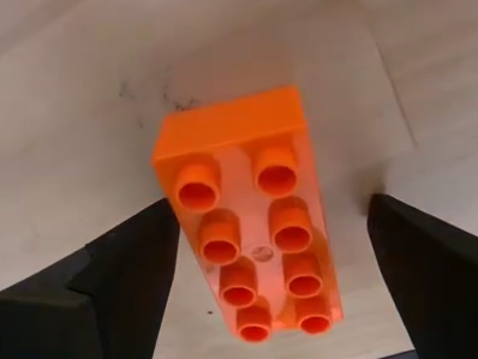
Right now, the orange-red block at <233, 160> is 3.5 centimeters from the gripper tips.
